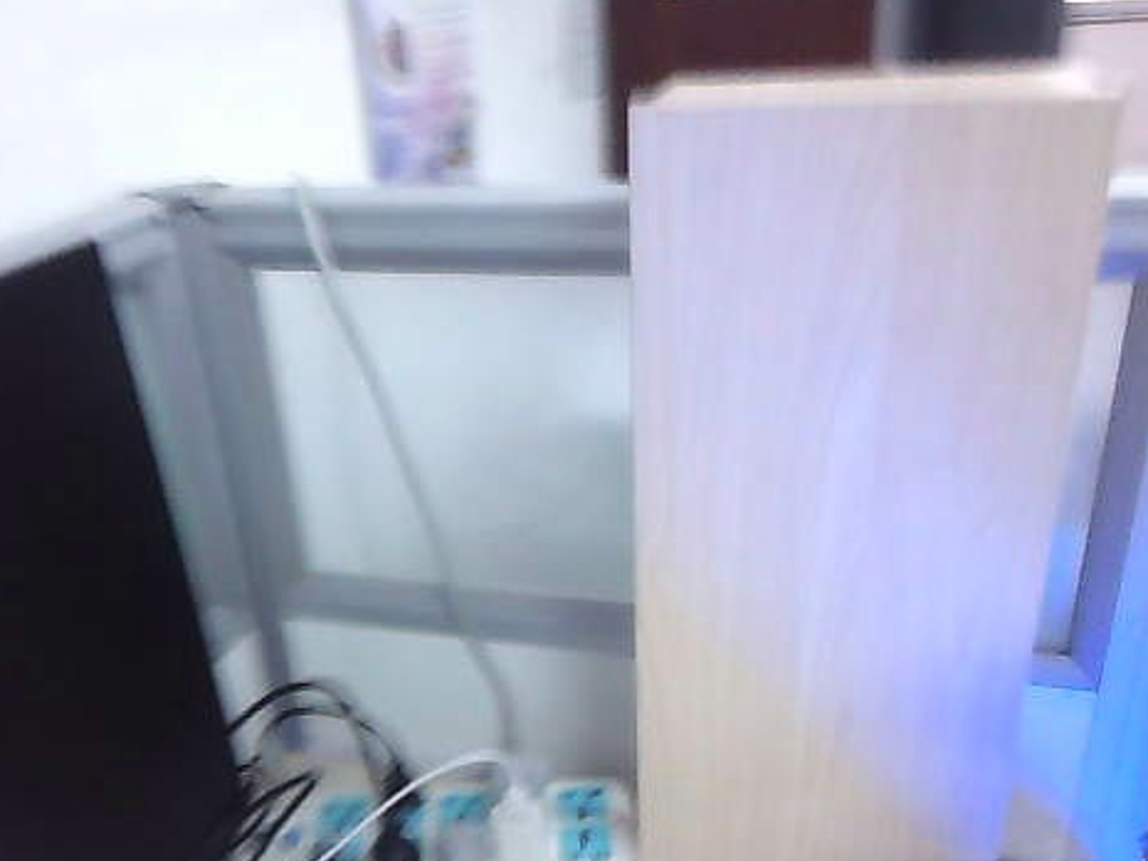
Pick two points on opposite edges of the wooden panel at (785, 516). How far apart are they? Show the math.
Physical size ≈ 19.9 cm
Endpoints: (635, 516), (1055, 516)
Apparent size = 1055 - 635 = 420 px
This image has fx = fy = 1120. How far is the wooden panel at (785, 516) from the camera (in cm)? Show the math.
Distance from the camera = focal length * physical size / apparent size = 1120 * 19.9 / 420 = 53.1 cm
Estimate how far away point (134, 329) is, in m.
0.699
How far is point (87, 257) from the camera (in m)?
0.477
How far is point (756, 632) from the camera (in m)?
0.599
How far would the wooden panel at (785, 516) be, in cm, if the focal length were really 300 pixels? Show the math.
Distance from the camera = focal length * physical size / apparent size = 300 * 19.9 / 420 = 14.2 cm
